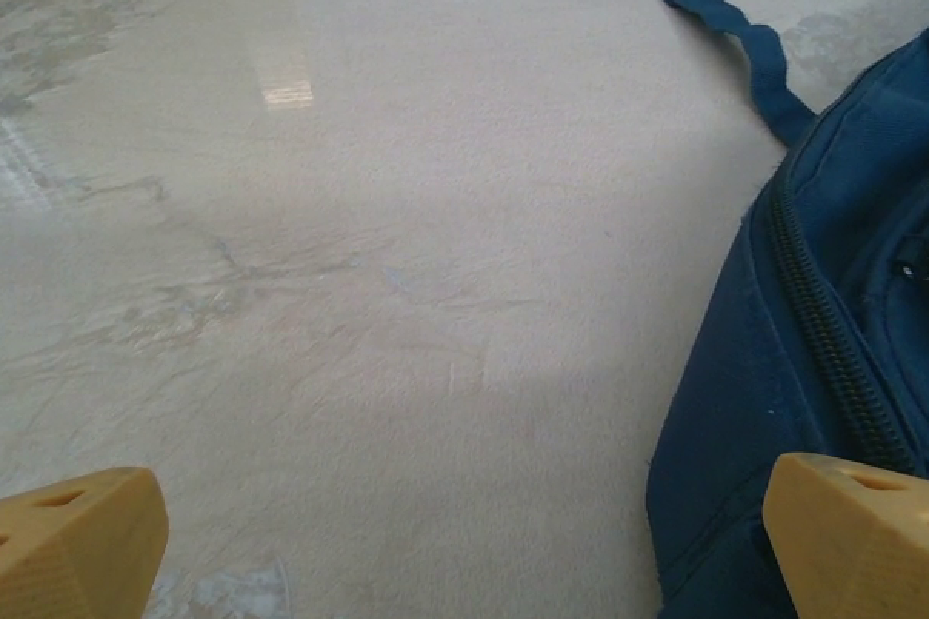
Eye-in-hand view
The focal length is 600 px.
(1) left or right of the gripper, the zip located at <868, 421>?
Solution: right
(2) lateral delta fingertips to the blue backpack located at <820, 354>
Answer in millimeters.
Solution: 69 right
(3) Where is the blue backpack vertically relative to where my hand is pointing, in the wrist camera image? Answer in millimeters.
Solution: 6 up
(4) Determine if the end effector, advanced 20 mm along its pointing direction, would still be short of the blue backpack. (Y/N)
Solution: Y
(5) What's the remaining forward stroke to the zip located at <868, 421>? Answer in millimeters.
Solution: 16
